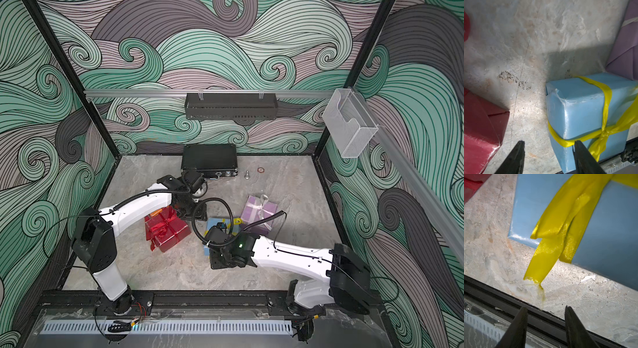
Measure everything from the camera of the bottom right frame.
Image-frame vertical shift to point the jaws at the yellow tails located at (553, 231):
up
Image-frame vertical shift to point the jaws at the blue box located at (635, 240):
up
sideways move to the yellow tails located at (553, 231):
right: 7 mm
